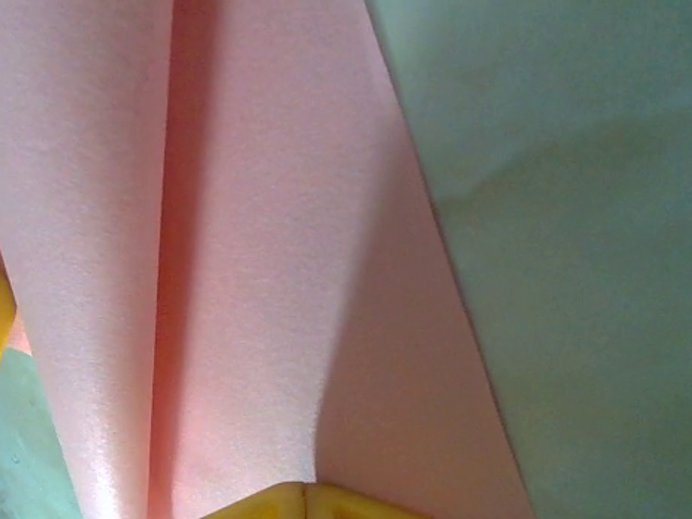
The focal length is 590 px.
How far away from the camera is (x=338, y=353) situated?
0.074 meters

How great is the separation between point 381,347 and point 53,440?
12.9cm

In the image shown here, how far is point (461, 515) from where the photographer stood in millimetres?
73

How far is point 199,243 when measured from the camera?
80mm

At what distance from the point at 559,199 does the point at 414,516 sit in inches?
1.85

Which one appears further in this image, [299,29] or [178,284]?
[178,284]

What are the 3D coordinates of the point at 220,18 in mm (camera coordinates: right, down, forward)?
(-14, -26, 64)

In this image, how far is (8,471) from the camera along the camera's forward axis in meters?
0.199

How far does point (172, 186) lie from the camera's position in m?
0.078

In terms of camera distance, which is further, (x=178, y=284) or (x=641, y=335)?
(x=178, y=284)

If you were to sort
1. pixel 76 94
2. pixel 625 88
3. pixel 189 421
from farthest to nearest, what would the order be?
pixel 189 421 > pixel 76 94 > pixel 625 88

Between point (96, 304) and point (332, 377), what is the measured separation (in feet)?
0.125

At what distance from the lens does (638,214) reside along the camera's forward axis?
0.162 feet

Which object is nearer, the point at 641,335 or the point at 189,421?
the point at 641,335

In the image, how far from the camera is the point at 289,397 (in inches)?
3.24

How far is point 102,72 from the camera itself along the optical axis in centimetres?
6.8

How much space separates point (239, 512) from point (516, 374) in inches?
1.64

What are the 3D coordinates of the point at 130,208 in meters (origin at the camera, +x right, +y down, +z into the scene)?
(-0.029, -0.007, 0.078)

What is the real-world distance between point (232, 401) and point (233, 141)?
1.66 inches

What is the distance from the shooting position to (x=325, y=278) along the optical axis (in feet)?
0.231

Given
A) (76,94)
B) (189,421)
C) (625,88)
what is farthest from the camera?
(189,421)

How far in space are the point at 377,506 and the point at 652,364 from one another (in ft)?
0.138

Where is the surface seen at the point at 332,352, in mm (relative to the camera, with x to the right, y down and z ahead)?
(-2, 12, 74)
